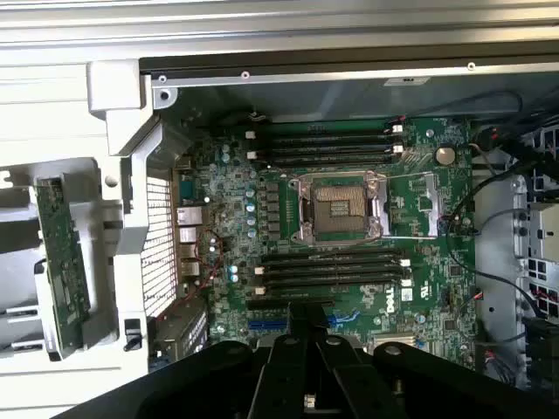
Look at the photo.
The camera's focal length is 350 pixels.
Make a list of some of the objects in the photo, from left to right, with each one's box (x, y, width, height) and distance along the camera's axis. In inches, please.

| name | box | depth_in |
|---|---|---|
| green circuit board card | [35, 178, 55, 171] | 12.6 |
| green computer motherboard | [180, 118, 295, 249] | 14.0 |
| black cable | [404, 90, 120, 28] | 10.5 |
| black cable | [521, 173, 14, 30] | 13.6 |

